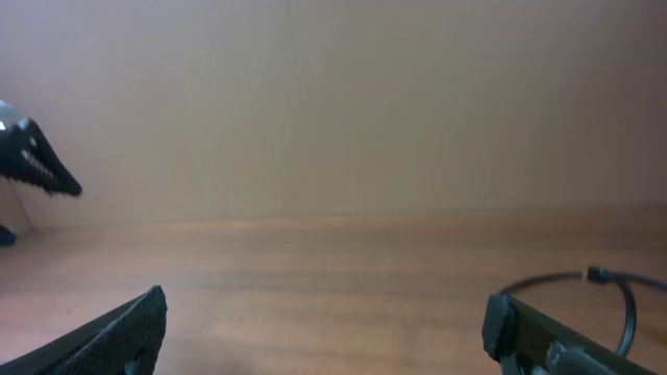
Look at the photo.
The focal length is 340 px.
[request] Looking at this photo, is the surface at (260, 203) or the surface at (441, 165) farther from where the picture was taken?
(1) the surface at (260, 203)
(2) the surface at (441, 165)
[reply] 1
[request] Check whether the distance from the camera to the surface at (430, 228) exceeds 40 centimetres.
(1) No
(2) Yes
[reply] 2
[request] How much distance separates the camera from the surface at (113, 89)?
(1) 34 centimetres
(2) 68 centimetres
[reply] 2
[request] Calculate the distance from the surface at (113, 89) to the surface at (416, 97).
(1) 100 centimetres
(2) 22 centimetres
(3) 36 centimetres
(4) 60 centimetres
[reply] 4
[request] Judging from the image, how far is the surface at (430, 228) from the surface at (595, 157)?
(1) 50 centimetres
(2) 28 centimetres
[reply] 2
